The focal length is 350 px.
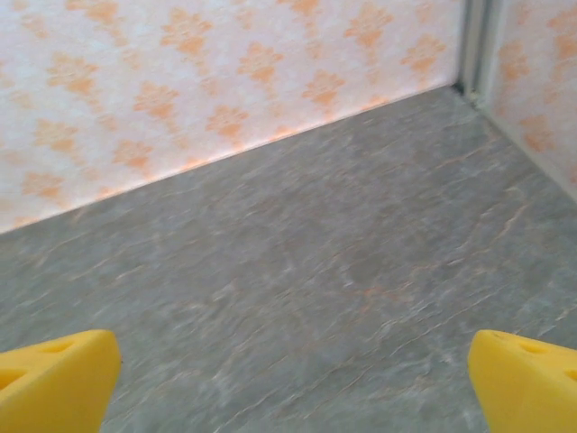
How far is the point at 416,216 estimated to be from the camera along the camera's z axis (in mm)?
359

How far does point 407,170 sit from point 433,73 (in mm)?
192

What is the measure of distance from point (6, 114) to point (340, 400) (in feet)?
1.626

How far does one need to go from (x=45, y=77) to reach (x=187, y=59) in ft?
0.538

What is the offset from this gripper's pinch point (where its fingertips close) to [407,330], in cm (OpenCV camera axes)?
(9.5, 6.2, 19.8)

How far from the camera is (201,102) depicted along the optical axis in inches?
18.35

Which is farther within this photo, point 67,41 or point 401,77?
point 401,77

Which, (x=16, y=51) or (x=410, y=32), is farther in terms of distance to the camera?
(x=410, y=32)

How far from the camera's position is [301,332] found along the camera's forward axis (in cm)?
31.2

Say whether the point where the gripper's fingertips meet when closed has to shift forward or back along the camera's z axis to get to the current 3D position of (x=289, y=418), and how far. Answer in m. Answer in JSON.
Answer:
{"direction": "forward", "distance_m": 0.178}

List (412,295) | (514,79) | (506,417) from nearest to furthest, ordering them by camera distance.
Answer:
(506,417) → (412,295) → (514,79)

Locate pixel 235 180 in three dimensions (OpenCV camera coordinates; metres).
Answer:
(-0.074, -0.043, 0.464)

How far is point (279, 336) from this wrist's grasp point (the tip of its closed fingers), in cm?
23.4

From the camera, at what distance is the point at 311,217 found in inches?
15.44

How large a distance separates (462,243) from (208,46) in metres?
0.356

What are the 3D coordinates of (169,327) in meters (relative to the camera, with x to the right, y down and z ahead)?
(-0.122, 0.114, 0.348)

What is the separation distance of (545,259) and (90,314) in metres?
0.453

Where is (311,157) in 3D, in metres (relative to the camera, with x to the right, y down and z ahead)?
(0.025, -0.073, 0.457)

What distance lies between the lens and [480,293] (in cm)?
29.5

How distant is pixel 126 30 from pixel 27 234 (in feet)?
1.077

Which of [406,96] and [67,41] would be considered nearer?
[67,41]

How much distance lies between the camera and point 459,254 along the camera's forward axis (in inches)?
12.66

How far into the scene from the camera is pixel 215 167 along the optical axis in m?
0.494

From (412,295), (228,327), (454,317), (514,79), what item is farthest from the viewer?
(514,79)

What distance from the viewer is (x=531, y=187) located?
34.8cm

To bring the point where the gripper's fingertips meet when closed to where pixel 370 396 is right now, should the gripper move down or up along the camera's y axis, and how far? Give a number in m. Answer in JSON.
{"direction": "down", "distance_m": 0.104}

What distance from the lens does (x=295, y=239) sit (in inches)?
14.94
